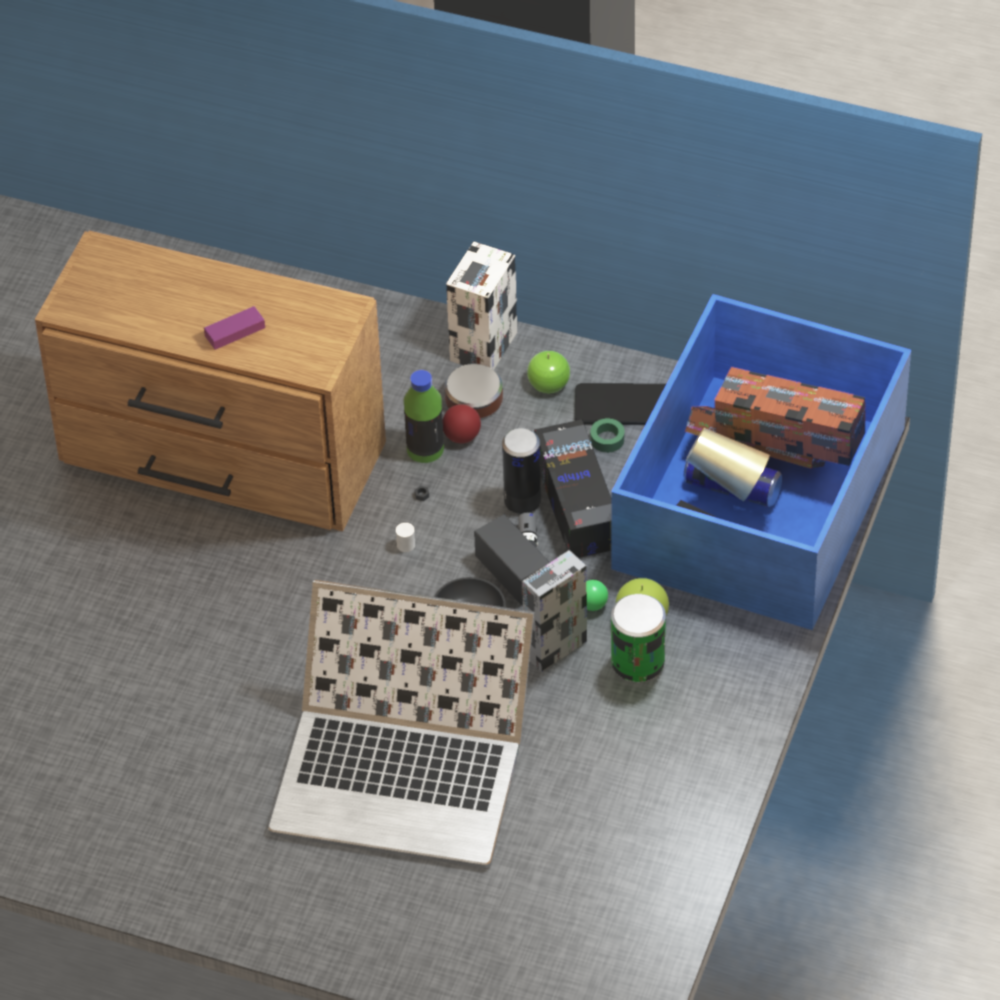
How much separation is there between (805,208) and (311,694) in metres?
1.109

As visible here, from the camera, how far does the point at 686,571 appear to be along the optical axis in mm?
5280

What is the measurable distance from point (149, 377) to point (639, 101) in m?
0.879

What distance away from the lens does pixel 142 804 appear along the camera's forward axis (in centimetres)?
510.1

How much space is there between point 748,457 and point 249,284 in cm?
73.9

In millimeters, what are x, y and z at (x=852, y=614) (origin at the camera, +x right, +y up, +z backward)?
(580, -188, -6225)

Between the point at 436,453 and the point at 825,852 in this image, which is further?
the point at 825,852

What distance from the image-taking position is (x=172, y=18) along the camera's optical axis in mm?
5818

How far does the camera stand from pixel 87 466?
17.944ft

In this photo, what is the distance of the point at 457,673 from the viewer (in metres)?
5.126

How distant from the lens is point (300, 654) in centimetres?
526.0

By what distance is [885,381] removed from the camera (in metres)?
5.430

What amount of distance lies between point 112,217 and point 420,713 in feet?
4.644

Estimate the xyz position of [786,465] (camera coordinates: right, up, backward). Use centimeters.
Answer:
(41.3, 5.0, -545.8)

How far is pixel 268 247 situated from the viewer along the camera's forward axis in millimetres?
6145

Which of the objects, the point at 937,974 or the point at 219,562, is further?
the point at 937,974

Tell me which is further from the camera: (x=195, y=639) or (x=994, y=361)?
(x=994, y=361)
